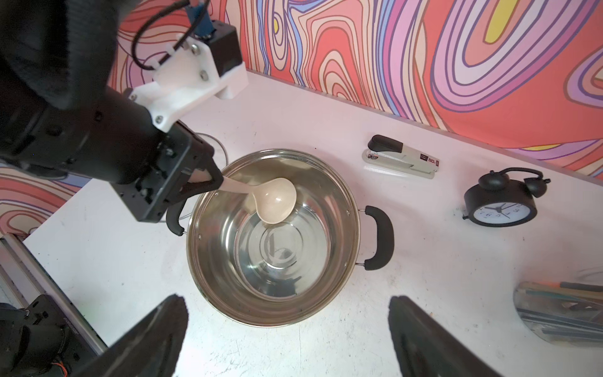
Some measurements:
Query: How far left/right must the TCP travel to sit in line with the stapler? Round it.
Result: 0.21 meters right
Query: Would moving the gripper 0.36 meters in its pointing direction leave it still before the steel pot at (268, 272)?
Result: no
Query: Is 0.3 meters more than the distance from the fingertips to the black alarm clock?
Result: no
